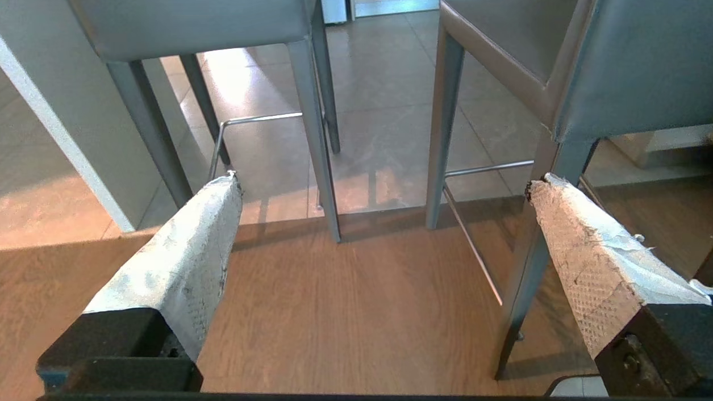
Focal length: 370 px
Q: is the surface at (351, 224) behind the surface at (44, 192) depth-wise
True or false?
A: false
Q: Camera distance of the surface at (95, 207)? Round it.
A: 114 cm
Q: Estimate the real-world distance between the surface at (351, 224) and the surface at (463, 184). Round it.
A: 36 cm
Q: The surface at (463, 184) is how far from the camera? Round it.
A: 109 cm
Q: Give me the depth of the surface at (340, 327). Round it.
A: 79 cm
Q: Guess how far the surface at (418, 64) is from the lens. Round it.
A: 172 cm
